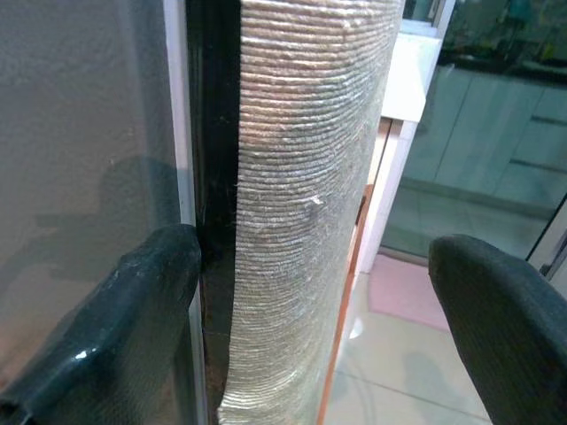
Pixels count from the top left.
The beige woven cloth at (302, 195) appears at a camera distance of 95 mm.
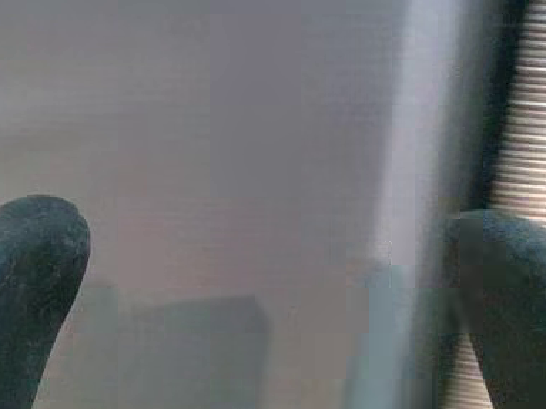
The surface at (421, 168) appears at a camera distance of 126 mm.
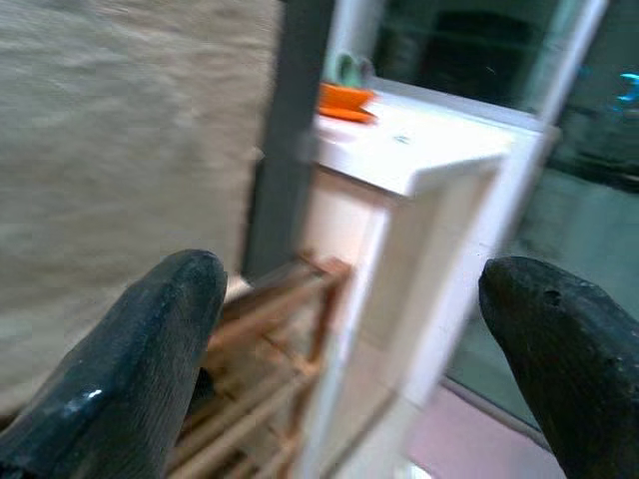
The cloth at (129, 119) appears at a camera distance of 249 mm.
